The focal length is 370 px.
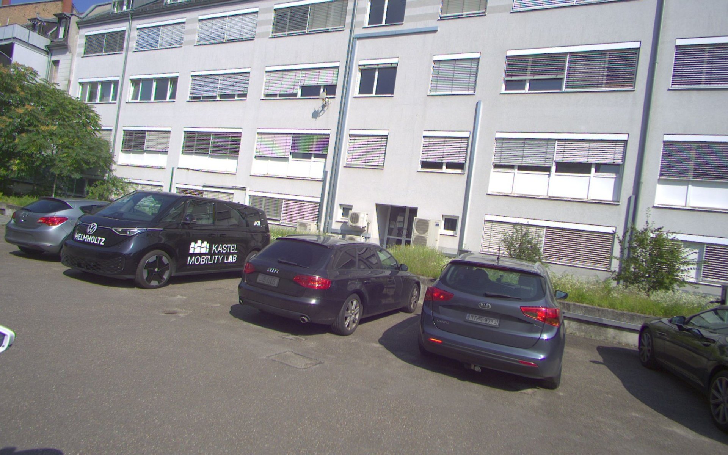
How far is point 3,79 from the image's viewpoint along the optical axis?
18.5 meters

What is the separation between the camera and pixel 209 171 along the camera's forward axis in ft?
66.0

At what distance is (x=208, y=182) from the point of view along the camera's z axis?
788 inches

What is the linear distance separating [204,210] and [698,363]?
8.99 m

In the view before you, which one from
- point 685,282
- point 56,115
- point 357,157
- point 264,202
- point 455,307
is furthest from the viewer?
point 56,115

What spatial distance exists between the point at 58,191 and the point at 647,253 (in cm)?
2816

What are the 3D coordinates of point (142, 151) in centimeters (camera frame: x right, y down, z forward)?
(-1336, -498, 2244)

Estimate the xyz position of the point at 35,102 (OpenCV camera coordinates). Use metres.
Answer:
(-19.06, -7.48, 21.57)

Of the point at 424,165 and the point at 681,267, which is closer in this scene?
the point at 681,267

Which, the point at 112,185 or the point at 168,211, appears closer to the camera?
the point at 168,211

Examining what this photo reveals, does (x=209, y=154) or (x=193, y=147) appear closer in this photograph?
(x=209, y=154)

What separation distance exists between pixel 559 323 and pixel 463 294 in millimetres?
1076

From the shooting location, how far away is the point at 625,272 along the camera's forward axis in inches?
414

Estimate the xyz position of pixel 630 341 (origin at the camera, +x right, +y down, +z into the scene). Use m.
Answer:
(5.52, 2.07, 7.79)

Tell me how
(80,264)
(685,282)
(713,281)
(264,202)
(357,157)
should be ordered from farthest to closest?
(264,202) > (357,157) > (713,281) > (685,282) > (80,264)

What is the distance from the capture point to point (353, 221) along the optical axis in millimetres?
16063

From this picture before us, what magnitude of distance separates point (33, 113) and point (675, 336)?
26.0 meters

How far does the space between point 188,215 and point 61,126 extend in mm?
18279

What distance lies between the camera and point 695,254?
1186 cm

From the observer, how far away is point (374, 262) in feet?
21.8

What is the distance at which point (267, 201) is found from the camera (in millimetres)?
18511

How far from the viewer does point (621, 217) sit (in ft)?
41.3

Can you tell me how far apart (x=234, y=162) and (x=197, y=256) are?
41.7 ft
